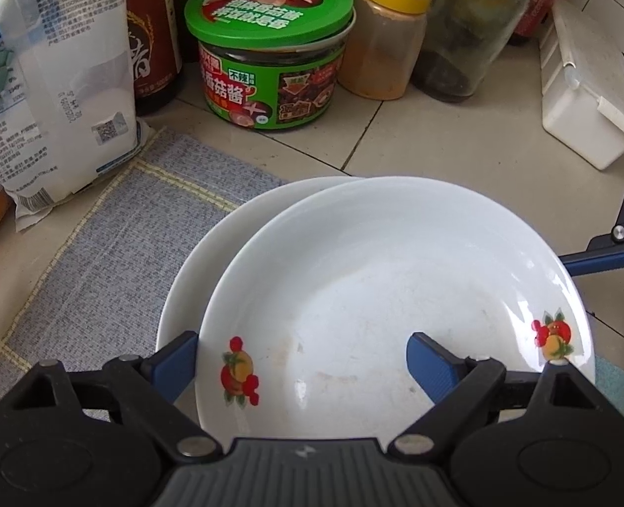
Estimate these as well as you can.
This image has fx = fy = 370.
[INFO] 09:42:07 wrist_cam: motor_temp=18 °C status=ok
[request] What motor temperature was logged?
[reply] The logged motor temperature was 18 °C.
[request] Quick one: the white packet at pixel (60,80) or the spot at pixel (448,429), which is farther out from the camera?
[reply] The white packet at pixel (60,80).
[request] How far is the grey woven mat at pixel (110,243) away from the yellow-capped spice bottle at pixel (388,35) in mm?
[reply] 217 millimetres.
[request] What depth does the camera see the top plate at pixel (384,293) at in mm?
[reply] 157 millimetres.
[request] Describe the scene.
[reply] Two white dishes with a fruit design sit on a tiled counter, partly over a grey cloth with yellow stitching. Behind them are a packet, a labelled jar and several other containers. A black gripper with blue pads reaches in from the bottom of the view.
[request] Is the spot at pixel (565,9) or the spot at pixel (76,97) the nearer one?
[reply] The spot at pixel (76,97).
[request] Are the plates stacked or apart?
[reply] The plates are stacked, with the top one slightly offset from the one beneath.
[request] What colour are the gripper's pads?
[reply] The gripper's pads are dark blue.
